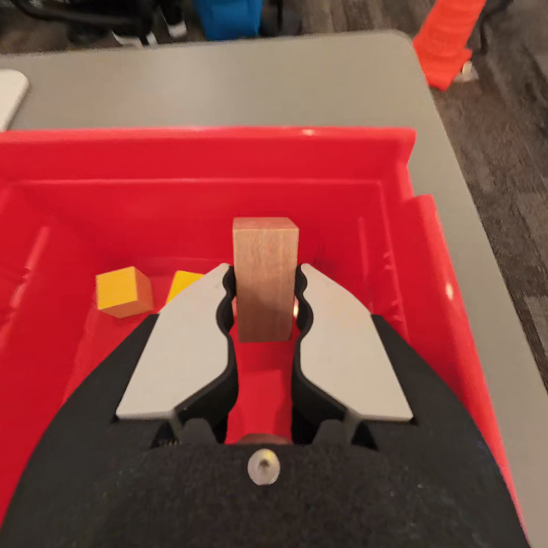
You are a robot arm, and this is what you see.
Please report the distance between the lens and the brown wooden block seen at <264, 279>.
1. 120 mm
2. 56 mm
1
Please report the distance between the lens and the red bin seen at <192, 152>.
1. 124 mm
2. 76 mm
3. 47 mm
1
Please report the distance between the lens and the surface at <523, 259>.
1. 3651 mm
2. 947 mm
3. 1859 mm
2
